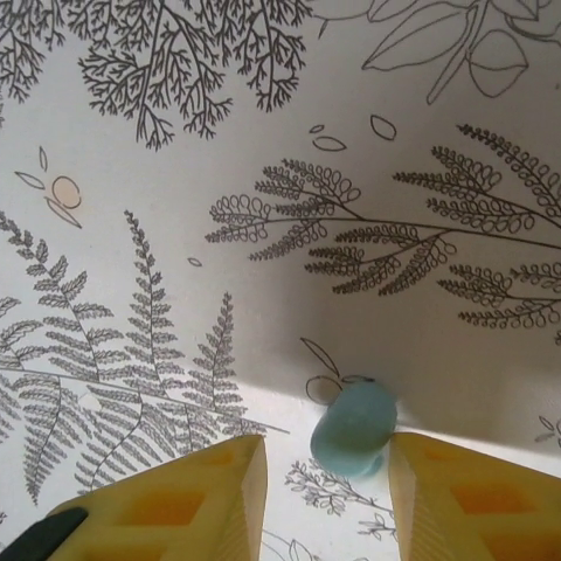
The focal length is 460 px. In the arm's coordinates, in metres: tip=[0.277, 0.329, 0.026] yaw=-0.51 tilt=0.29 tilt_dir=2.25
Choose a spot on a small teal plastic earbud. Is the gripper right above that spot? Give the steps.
Small teal plastic earbud: pixel (354, 431)
Spot straight below the gripper: (330, 449)
Offset right in the image ≈ 0.005 m
Offset up in the image ≈ 0.004 m
Image right, in the arm's axes = (cos(yaw), sin(yaw)) = (cos(-0.51), sin(-0.51)) = (0.873, -0.488)
Image up, in the arm's axes = (-sin(yaw), cos(yaw)) = (0.488, 0.873)
Move = offset right × image right + offset up × image up = 0.005 × (0.873, -0.488) + 0.004 × (0.488, 0.873) = (0.006, 0.001) m
Goal = tip + move = (0.277, 0.329) + (0.006, 0.001) = (0.283, 0.330) m
Distance to move = √(0.006² + 0.001²) = 0.006 m
Lined up (within 0.02 m)? 0.006 < 0.02, so yes
